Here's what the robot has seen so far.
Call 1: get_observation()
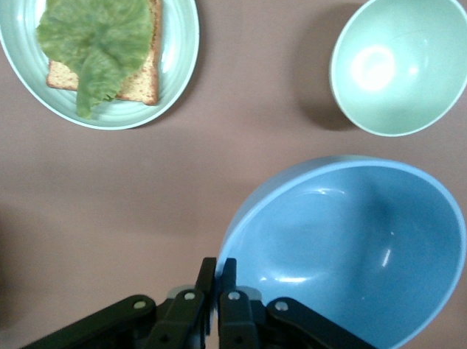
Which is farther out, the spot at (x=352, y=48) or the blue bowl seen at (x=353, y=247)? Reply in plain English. In terms of distance to the camera, between the spot at (x=352, y=48) and the blue bowl seen at (x=353, y=247) the larger belongs to the spot at (x=352, y=48).
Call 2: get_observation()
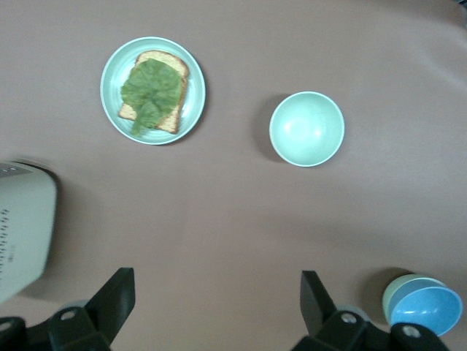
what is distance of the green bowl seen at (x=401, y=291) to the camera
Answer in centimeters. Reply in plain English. The depth of the green bowl seen at (x=401, y=291) is 54.2 centimeters.
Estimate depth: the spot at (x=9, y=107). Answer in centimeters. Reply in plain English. From where the picture was taken, the spot at (x=9, y=107) is about 56.5 centimeters away.
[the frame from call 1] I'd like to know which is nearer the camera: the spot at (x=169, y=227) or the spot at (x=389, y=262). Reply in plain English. Of the spot at (x=169, y=227) and the spot at (x=389, y=262), the camera is closer to the spot at (x=389, y=262).
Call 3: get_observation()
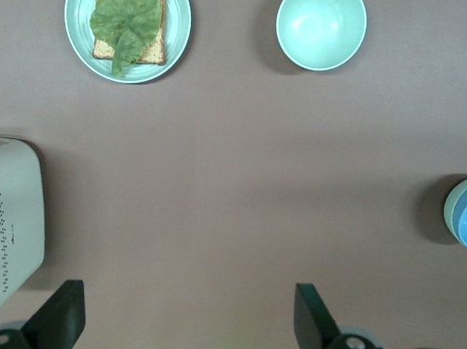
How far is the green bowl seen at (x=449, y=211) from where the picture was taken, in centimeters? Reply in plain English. Seen from the camera, the green bowl seen at (x=449, y=211) lies at a depth of 62.4 centimeters.
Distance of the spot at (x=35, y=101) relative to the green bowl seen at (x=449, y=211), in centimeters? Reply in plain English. The segment joining the green bowl seen at (x=449, y=211) and the spot at (x=35, y=101) has a length of 73.0 centimeters.
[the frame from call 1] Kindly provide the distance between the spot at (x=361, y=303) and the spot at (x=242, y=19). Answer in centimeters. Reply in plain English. The actual distance between the spot at (x=361, y=303) and the spot at (x=242, y=19) is close to 29.1 centimeters.
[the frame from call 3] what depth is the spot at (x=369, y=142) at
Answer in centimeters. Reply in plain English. Looking through the camera, the spot at (x=369, y=142) is about 63.4 centimeters away.
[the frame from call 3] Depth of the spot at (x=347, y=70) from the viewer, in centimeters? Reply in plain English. The z-distance from the camera to the spot at (x=347, y=70) is 60.5 centimeters.
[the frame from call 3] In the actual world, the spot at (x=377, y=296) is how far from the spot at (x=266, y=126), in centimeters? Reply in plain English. A straight line from the spot at (x=377, y=296) to the spot at (x=266, y=126) would be 39.3 centimeters long.
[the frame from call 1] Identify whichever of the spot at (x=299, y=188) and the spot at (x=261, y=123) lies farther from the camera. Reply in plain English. For the spot at (x=299, y=188) versus the spot at (x=261, y=123), the deeper object is the spot at (x=261, y=123).
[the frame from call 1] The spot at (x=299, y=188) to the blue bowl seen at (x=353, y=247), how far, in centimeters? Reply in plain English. In the real scene, the spot at (x=299, y=188) and the blue bowl seen at (x=353, y=247) are separated by 6.3 centimeters, point to point.
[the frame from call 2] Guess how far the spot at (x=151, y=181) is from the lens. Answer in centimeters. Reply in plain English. The distance from the camera to the spot at (x=151, y=181) comes out to 58.4 centimeters.
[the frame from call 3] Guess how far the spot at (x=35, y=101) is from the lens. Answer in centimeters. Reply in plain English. The spot at (x=35, y=101) sits 58.8 centimeters from the camera.
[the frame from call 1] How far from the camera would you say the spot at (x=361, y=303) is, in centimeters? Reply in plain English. The distance between the lens and the spot at (x=361, y=303) is 19.3 centimeters.
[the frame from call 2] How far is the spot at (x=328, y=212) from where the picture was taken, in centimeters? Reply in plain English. Along the camera's viewing axis, the spot at (x=328, y=212) is 58.8 centimeters out.
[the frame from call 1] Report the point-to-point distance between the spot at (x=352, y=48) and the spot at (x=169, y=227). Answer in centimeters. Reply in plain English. The segment joining the spot at (x=352, y=48) and the spot at (x=169, y=227) has a length of 30.1 centimeters.
